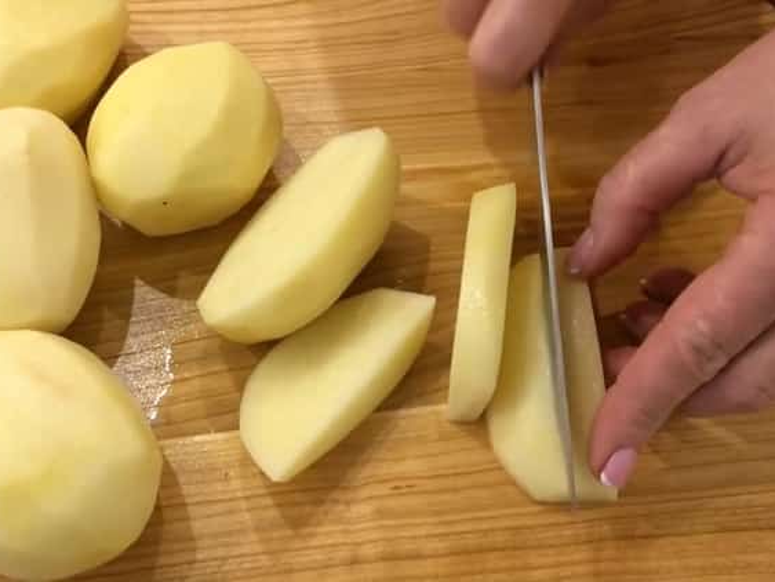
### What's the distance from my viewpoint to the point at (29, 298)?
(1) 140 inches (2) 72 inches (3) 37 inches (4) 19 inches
4

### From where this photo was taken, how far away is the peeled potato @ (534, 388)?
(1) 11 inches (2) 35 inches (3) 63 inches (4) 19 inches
4

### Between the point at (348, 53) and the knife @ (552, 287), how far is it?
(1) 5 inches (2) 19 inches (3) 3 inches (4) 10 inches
1

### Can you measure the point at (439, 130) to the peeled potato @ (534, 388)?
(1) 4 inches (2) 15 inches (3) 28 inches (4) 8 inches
1

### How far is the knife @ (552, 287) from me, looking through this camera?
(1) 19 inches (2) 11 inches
1

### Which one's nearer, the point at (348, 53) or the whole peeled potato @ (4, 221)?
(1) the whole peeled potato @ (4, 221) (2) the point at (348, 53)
1

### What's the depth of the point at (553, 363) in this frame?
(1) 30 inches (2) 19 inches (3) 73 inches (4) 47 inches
2

